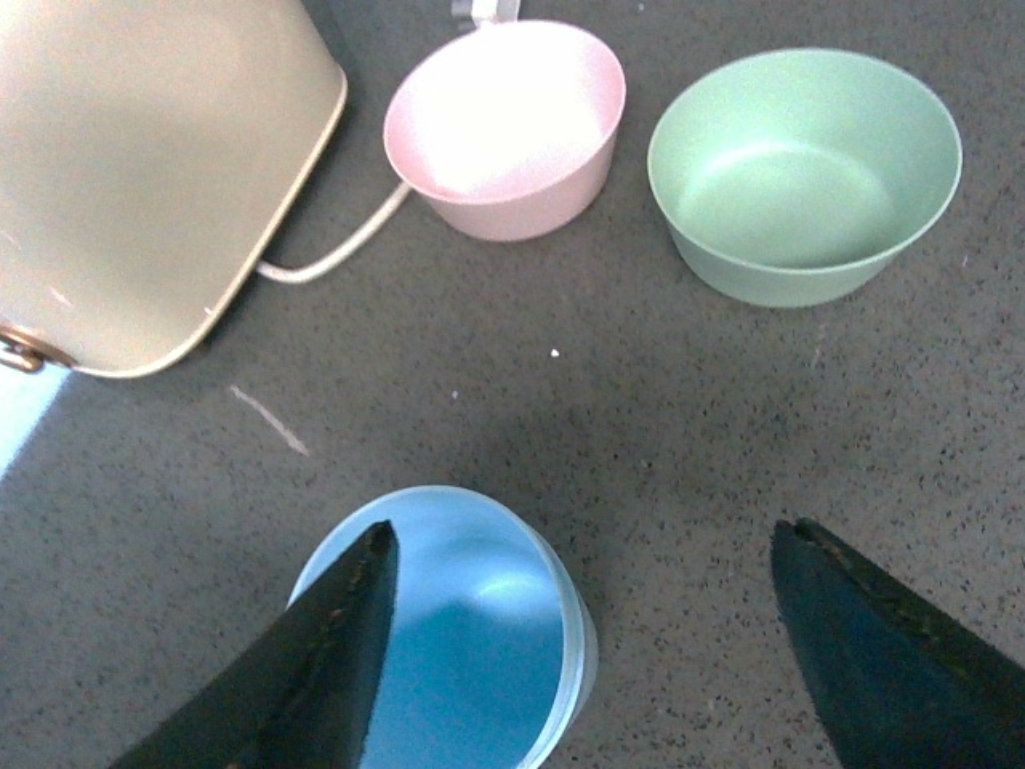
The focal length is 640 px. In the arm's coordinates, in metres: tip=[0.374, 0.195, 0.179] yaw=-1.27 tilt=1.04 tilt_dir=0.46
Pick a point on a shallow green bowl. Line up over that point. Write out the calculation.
Shallow green bowl: at (801, 175)
Going straight down, the gripper lands at: (633, 648)
Error right in the picture ≈ 0.091 m
Error up in the picture ≈ 0.198 m
Picture right, in the arm's axes = (cos(yaw), sin(yaw)) = (cos(-1.27), sin(-1.27)) = (0.296, -0.955)
Picture up, in the arm's axes = (-sin(yaw), cos(yaw)) = (0.955, 0.296)
Move = error right · picture right + error up · picture up = 0.091 · (0.296, -0.955) + 0.198 · (0.955, 0.296) = (0.216, -0.028) m
New position = tip + move = (0.374, 0.195) + (0.216, -0.028) = (0.590, 0.167) m
Distance to move = √(0.216² + (-0.028)²) = 0.218 m
Lined up before moving (within 0.02 m)? 0.218 ≥ 0.02, so no
